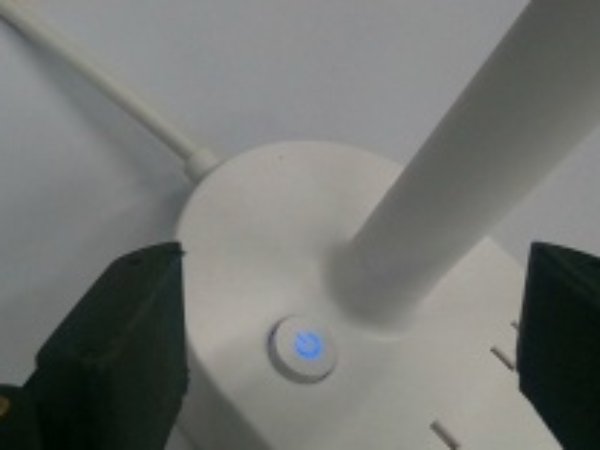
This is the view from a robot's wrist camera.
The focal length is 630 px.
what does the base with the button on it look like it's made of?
it looks like it's made of smooth plastic.

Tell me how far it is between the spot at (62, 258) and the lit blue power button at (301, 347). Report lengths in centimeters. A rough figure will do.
Around 7 centimeters.

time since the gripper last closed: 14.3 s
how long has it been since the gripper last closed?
it's been 14.3 s since the gripper last closed.

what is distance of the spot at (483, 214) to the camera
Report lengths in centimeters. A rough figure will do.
Around 12 centimeters.

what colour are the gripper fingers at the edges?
very dark, almost black

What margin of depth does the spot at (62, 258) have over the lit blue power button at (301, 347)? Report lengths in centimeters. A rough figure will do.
Around 3 centimeters.

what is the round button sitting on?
the base of the device

